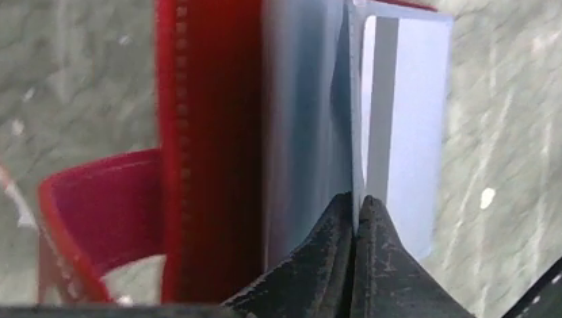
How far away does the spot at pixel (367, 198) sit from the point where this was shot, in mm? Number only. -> 139
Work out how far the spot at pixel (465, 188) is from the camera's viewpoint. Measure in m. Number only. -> 0.267
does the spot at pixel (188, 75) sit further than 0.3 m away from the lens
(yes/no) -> no
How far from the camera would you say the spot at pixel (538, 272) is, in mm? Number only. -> 314
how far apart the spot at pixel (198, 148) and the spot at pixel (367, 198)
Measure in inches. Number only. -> 1.9
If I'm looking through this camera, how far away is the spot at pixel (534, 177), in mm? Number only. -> 295
